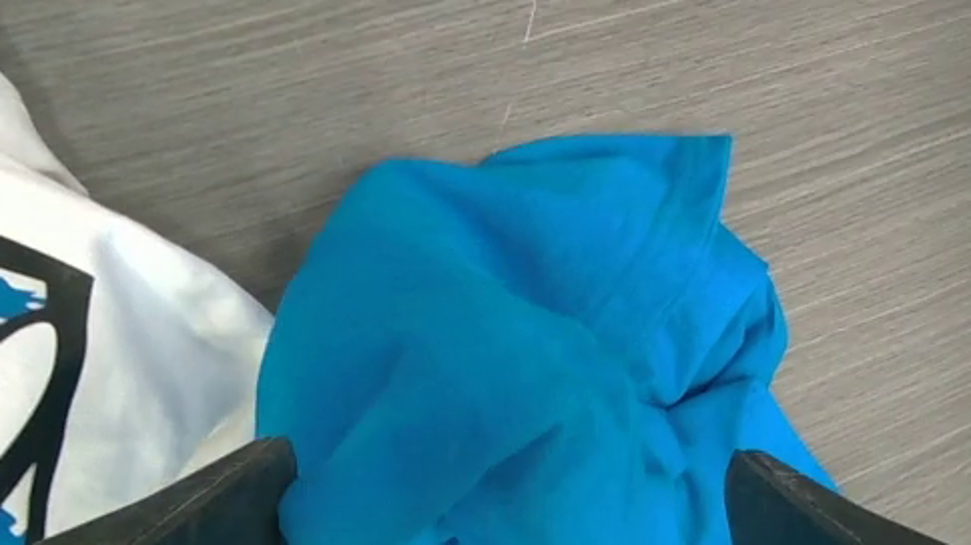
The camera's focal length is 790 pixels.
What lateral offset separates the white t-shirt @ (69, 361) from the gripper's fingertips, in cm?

left: 11.4 cm

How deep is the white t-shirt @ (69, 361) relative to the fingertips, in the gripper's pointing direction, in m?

0.049 m

